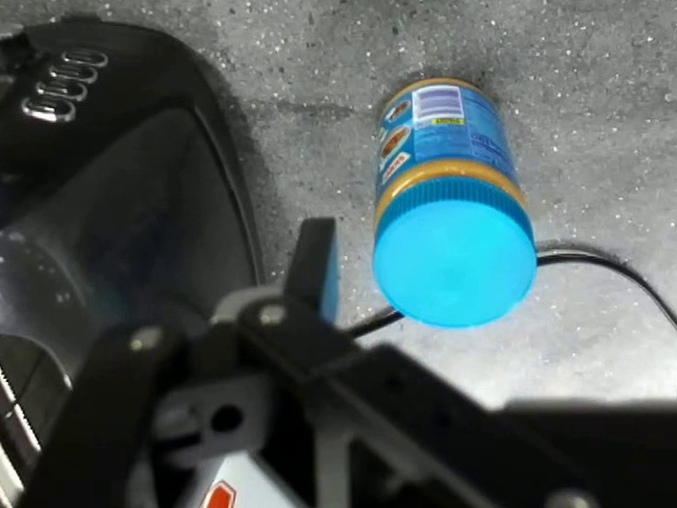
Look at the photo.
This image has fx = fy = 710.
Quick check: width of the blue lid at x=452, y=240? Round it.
About 7 centimetres across.
